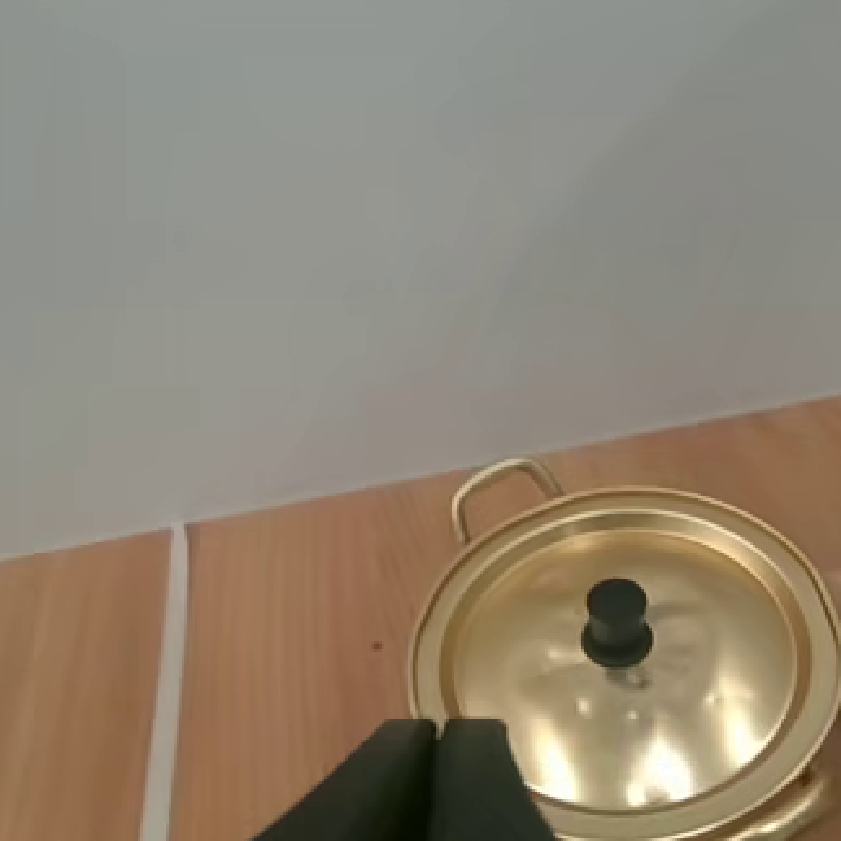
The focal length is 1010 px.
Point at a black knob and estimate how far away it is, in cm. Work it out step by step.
Pixel: (616, 634)
Edges: (617, 580), (617, 668)
Apparent size = 668 - 580 = 88 px
Actual size ≈ 3.4 cm
Depth = focal length * actual size / apparent size = 1010 * 3.4 / 88 = 39.0 cm
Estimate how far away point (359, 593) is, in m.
0.525
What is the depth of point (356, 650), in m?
0.499
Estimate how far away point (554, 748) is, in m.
0.369
